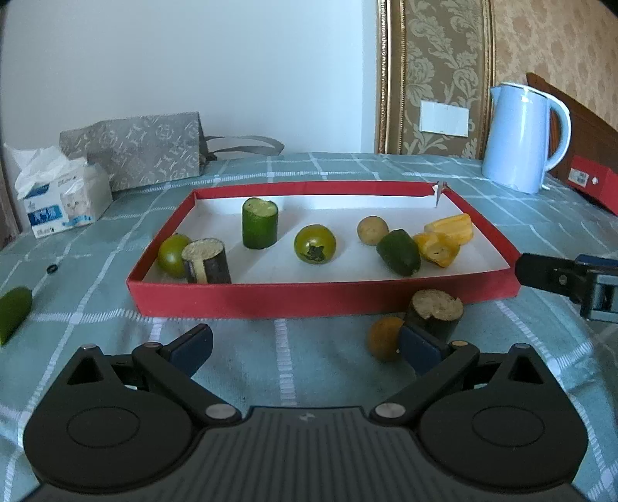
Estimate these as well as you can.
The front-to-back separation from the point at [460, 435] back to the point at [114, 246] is 23.4 centimetres.
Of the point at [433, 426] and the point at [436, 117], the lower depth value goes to the point at [433, 426].
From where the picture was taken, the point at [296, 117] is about 72.8 centimetres away.
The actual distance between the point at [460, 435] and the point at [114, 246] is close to 34.9 centimetres.
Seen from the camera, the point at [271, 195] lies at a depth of 33.9 centimetres.
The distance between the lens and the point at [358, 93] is 71.4 centimetres.
